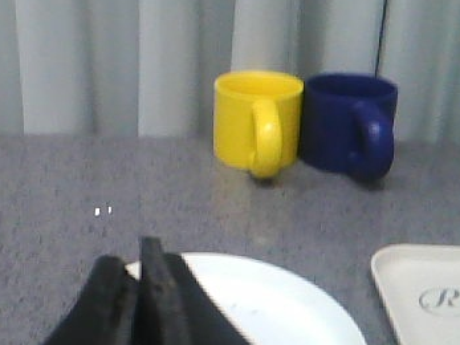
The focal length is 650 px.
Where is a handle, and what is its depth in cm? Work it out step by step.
Location: (265, 155)
Edges: (265, 178), (268, 101)
Size in the image = √((268 − 265)² + (178 − 101)²) = 77 px
Real size ≈ 7.2 cm
Depth = focal length × real size / size in the image = 650 × 7.2 / 77 = 60.8 cm
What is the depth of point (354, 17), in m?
0.669
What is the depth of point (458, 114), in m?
0.704
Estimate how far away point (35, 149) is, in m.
0.724
